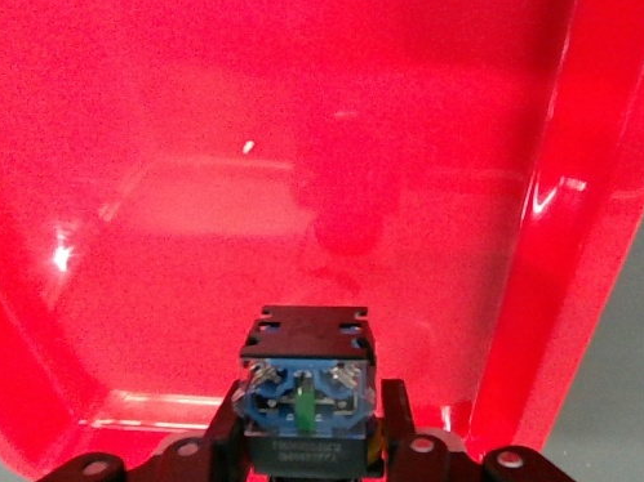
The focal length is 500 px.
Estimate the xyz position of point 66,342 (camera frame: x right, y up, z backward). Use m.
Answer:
(-0.122, -0.049, -0.247)

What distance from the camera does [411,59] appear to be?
0.146m

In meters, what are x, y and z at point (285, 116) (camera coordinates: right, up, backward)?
(-0.011, 0.040, -0.162)

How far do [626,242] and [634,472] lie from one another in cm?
20.7

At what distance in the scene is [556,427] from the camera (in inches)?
9.95

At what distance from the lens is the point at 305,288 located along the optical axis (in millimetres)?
207

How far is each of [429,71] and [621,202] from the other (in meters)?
0.067

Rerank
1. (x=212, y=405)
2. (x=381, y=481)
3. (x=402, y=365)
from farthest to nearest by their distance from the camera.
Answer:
1. (x=212, y=405)
2. (x=402, y=365)
3. (x=381, y=481)

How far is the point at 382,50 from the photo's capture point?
0.146m

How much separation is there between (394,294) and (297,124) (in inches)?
3.23

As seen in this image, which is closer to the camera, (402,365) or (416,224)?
(416,224)

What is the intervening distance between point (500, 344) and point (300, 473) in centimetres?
11.4

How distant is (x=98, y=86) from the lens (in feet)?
0.531

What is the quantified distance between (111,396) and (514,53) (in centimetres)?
25.4

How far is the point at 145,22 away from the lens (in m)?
0.148

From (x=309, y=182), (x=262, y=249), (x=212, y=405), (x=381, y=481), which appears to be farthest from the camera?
(x=212, y=405)

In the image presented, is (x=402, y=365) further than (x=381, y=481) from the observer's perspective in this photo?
Yes

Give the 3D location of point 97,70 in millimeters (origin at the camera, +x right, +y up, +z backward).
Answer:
(-69, 53, -158)

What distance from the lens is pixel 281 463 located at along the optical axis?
0.429 feet

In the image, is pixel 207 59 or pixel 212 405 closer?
pixel 207 59

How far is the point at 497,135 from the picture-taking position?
15.7 cm

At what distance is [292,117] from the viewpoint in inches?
6.38

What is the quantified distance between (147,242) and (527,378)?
158 mm
